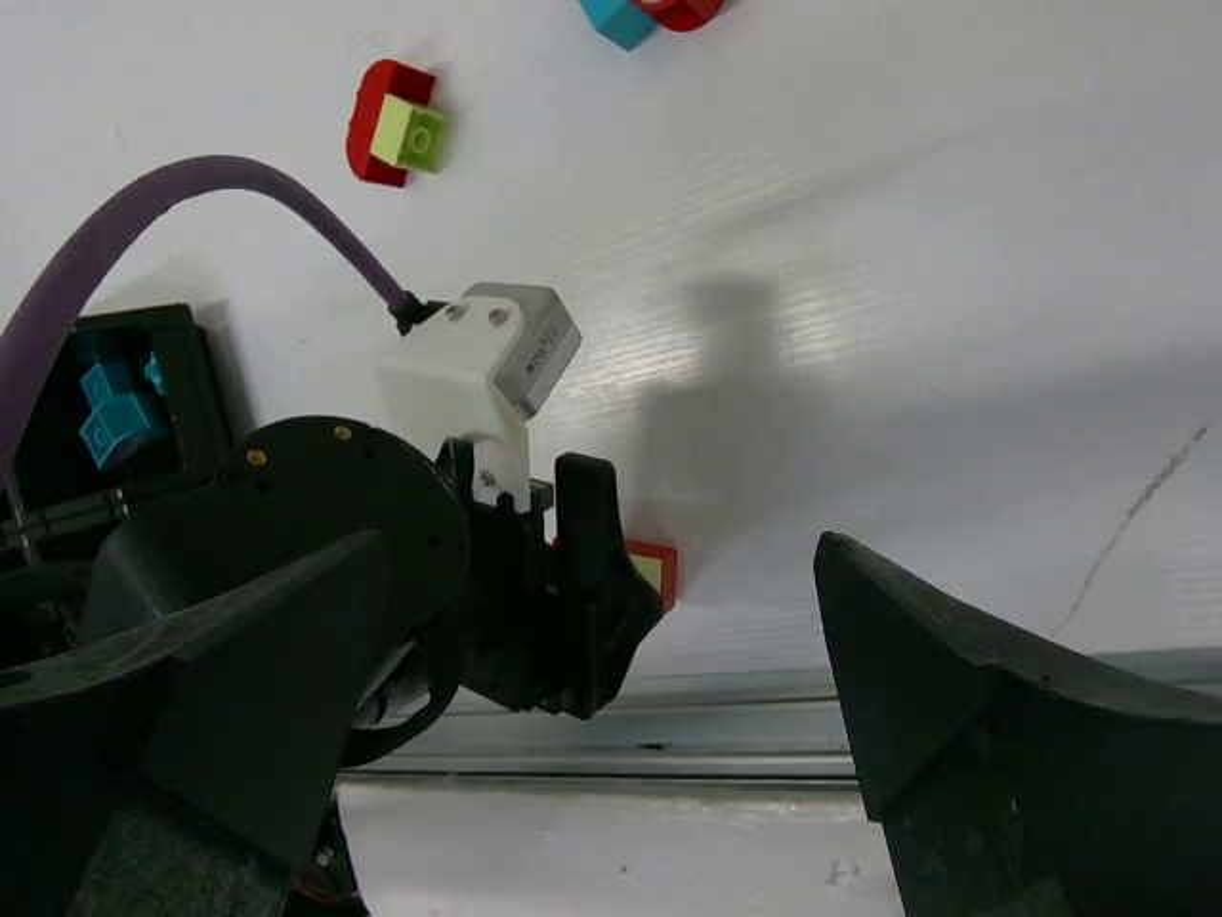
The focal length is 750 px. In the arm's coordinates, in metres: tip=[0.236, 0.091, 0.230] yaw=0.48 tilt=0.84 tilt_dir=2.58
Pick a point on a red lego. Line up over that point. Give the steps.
Red lego: pixel (388, 77)
Going straight down, the gripper lands at: (854, 426)
Offset right in the picture: about -0.234 m
Offset up in the picture: about 0.169 m
Picture right, in the arm's axes = (cos(yaw), sin(yaw)) = (cos(0.48), sin(0.48)) = (0.887, 0.462)
Picture up, in the arm's axes = (-sin(yaw), cos(yaw)) = (-0.462, 0.887)
Move = offset right * picture right + offset up * picture up = -0.234 * (0.887, 0.462) + 0.169 * (-0.462, 0.887) = (-0.286, 0.042) m
Goal = tip + move = (0.236, 0.091) + (-0.286, 0.042) = (-0.050, 0.133) m
Distance to move = sqrt((-0.286)^2 + 0.042^2) = 0.289 m
Lined up to begin with (within 0.02 m)? 0.289 >= 0.02, so no
